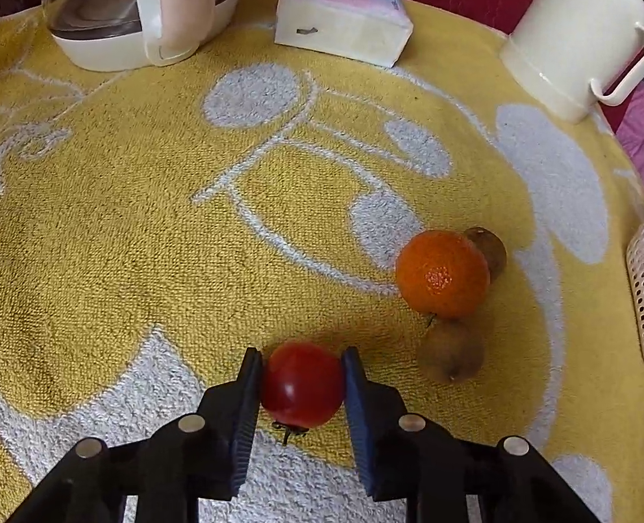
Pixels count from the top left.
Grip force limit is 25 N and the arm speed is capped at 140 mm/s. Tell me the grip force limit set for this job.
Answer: The grip force limit is 25 N.
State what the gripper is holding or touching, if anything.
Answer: The gripper has a small red tomato between its jaws.
i need the depth for the spot at x=340, y=24
Use a full sentence.
Answer: The estimated depth of the spot at x=340, y=24 from the camera is 19.5cm.
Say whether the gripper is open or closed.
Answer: Partly open, around an object
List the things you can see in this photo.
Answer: There is a red tomato, an orange fruit, two round brown fruits, a white box, a white jug-like container with a handle, a glass and white container with a handle, part of a woven basket-like item, a yellow and white towel, and a black gripper.
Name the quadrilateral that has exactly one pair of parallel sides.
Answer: A quadrilateral with exactly one pair of parallel sides is called a trapezoid, or a trapezium in British English.
